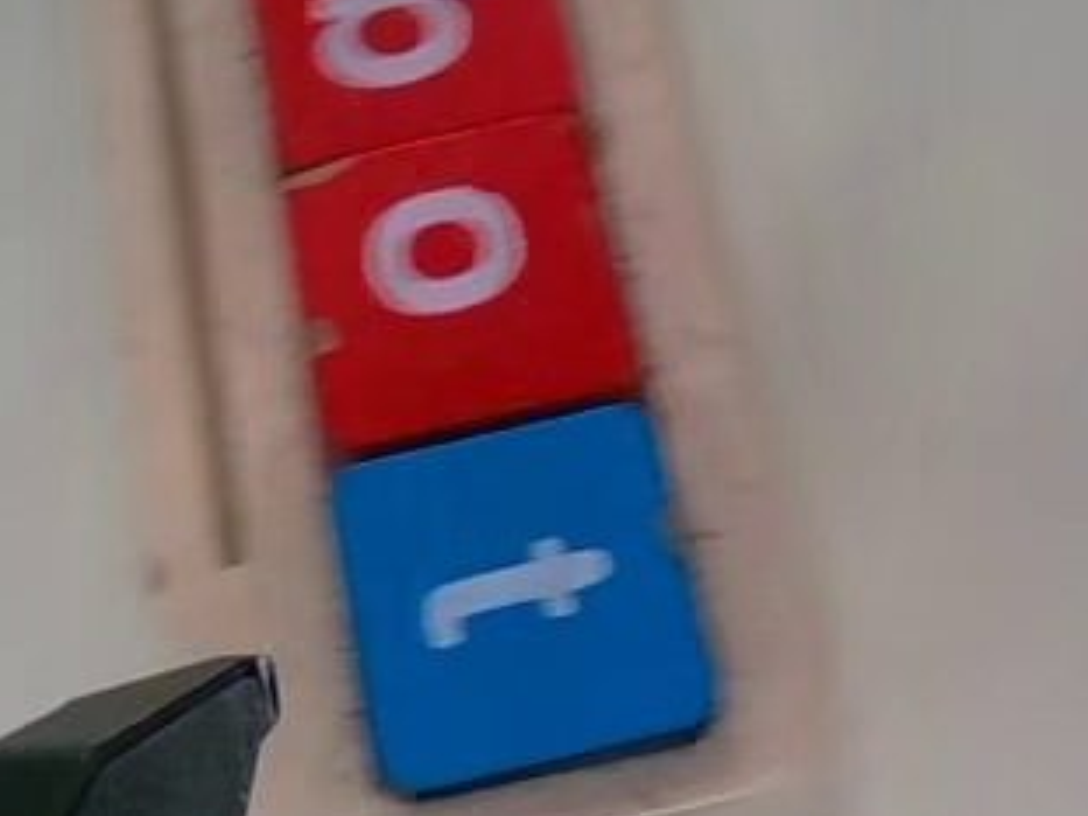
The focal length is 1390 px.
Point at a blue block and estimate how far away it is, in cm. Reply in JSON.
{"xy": [530, 635], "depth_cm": 12.6}
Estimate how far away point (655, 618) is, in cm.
12.6
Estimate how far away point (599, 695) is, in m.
0.125
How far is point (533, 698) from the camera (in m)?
0.125
